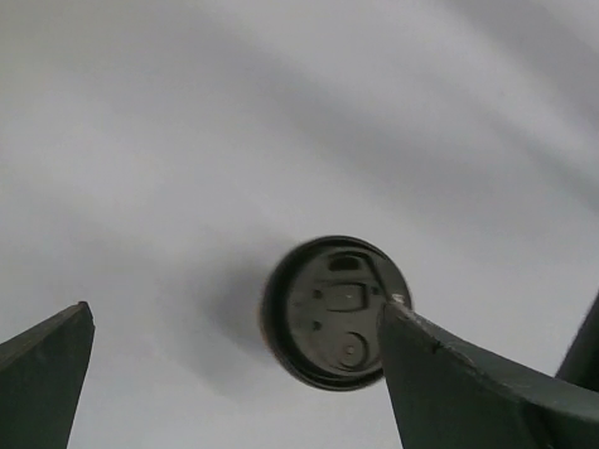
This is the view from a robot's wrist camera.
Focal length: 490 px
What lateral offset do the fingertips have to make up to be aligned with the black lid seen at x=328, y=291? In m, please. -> Roughly 0.051 m right for the black lid seen at x=328, y=291.
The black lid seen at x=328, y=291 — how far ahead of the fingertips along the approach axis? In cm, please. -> It's 7.4 cm.
